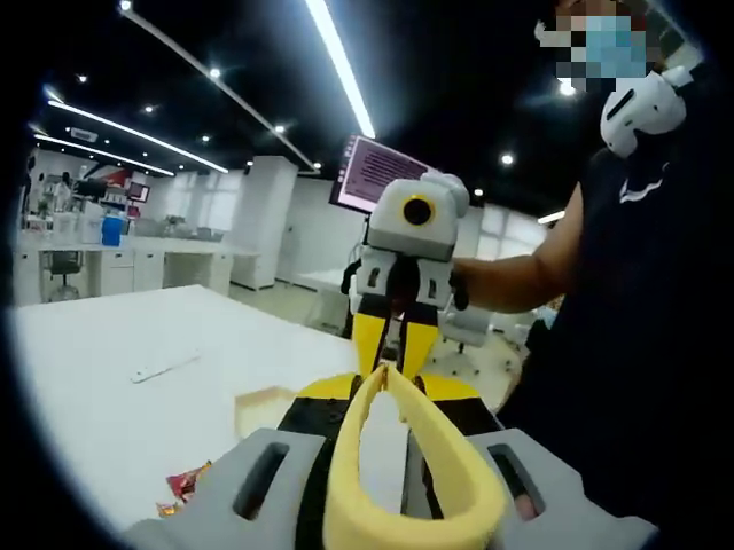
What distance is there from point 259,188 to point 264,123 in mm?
1560

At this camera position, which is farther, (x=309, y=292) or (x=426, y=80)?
(x=309, y=292)

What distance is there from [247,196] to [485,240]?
483.5cm

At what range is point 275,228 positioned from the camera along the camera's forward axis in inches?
169.09

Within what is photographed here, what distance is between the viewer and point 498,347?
3.623 m

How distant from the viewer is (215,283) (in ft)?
8.469

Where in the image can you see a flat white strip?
[161, 369]

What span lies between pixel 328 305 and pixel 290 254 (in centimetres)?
266.6

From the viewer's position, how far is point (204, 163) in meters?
4.300

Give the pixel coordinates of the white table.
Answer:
(103, 377)

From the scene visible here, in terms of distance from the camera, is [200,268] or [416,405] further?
[200,268]

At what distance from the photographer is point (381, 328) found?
15.1cm

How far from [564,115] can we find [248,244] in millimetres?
5187

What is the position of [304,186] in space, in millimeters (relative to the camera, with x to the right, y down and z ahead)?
(-1773, -1858, 4870)

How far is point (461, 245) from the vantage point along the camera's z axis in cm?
468.0

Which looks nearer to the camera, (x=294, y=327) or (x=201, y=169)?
(x=294, y=327)

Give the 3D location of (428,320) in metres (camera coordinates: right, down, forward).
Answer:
(0.028, 0.033, 0.157)

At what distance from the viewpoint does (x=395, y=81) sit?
204.2cm

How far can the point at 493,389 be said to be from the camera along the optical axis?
7.039 feet
